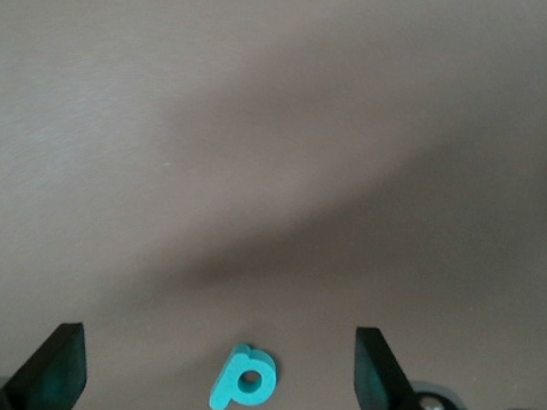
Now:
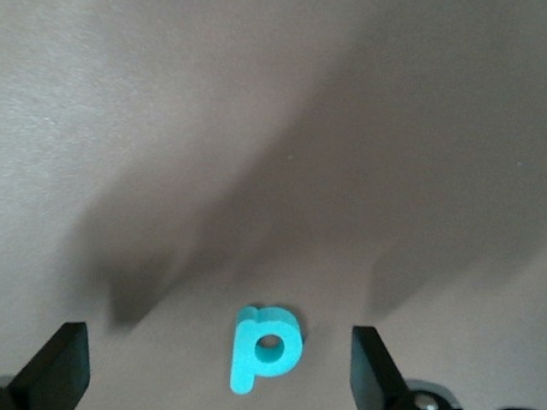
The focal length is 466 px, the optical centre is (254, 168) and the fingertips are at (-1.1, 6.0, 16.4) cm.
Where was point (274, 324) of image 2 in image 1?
[259, 363]
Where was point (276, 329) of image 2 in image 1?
[260, 368]
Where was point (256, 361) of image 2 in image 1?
[236, 388]
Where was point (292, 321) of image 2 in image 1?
[272, 365]
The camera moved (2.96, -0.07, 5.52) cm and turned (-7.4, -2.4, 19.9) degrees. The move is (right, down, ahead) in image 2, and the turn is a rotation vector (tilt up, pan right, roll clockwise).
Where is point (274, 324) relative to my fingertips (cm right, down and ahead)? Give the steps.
Match in image 1: (259, 363)
Lens distortion: small
Without the rotation = (259, 363) rotated by (7.4, 2.4, -19.9) degrees = (331, 281)
Shift in x = 331 - 274 = 57 px
Pixels from centre = 331 - 254 = 77 px
Depth = (focal length * move right - pixels from centre * move ahead) / shift = (466 * 2.96 - 77 * 5.52) / 57 = (1379.36 - 425.04) / 57 = 954.32 / 57 = 16.7 cm
Right of the camera = (x - centre x) * depth / focal length = (274 - 254) * 16.7 / 466 = 0.7 cm
Down from the camera = (y - centre y) * depth / focal length = (324 - 168) * 16.7 / 466 = 5.6 cm
From the fingertips = (right, down, depth) - fingertips = (0.7, 5.6, 16.7) - (-1.1, 6.0, 16.4) = (1.8, -0.4, 0.3) cm
Is that point where the fingertips would close? yes
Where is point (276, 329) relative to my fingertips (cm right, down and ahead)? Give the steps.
Match in image 1: (260, 368)
Lens distortion: small
Without the rotation = (260, 368) rotated by (7.4, 2.4, -19.9) degrees = (334, 285)
Shift in x = 334 - 276 = 58 px
Pixels from centre = 334 - 254 = 80 px
Depth = (focal length * move right - pixels from centre * move ahead) / shift = (466 * 2.96 - 80 * 5.52) / 58 = (1379.36 - 441.6) / 58 = 937.76 / 58 = 16.2 cm
Right of the camera = (x - centre x) * depth / focal length = (276 - 254) * 16.2 / 466 = 0.8 cm
Down from the camera = (y - centre y) * depth / focal length = (329 - 168) * 16.2 / 466 = 5.6 cm
From the fingertips = (right, down, depth) - fingertips = (0.8, 5.6, 16.2) - (-1.1, 6.0, 16.4) = (1.9, -0.4, -0.2) cm
Is that point where the fingertips would close? yes
